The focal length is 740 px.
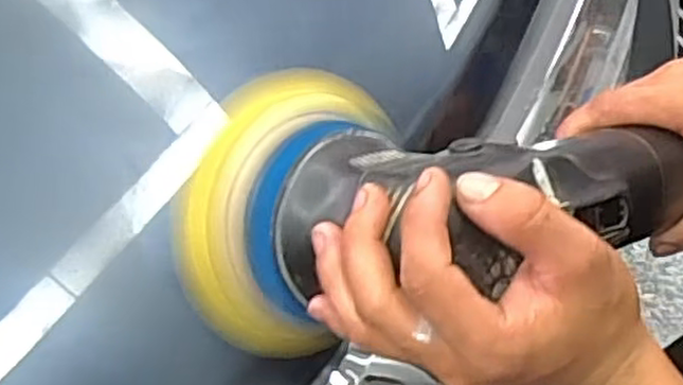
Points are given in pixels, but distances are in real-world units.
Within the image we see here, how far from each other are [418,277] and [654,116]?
0.203m

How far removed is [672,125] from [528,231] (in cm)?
17.2

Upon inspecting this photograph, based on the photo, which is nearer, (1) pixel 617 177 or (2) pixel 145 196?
(1) pixel 617 177

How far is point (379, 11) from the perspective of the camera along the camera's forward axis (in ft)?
1.646

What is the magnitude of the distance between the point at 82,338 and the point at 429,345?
0.460 meters

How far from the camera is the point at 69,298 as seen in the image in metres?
0.776

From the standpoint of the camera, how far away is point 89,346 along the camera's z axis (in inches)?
25.34

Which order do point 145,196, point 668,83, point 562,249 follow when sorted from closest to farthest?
point 562,249 < point 668,83 < point 145,196

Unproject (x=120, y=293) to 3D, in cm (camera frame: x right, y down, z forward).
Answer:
(-19.5, 8.8, 64.5)

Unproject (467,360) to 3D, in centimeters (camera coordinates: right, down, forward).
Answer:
(4.8, 6.4, 28.4)

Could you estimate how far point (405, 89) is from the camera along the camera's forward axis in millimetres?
485

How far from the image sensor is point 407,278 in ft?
0.932

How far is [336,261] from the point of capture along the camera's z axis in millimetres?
319

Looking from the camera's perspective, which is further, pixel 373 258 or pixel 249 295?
pixel 249 295

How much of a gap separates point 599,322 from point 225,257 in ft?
0.564

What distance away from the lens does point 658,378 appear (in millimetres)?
304

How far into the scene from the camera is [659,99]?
16.02 inches

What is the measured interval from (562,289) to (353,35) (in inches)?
10.11

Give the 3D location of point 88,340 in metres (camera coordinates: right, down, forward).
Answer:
(-0.225, 0.132, 0.651)

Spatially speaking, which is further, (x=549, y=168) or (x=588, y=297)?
(x=549, y=168)

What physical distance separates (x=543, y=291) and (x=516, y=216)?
3.2 centimetres

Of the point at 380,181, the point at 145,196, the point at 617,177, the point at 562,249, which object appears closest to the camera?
the point at 562,249

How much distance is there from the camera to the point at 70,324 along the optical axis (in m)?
0.693
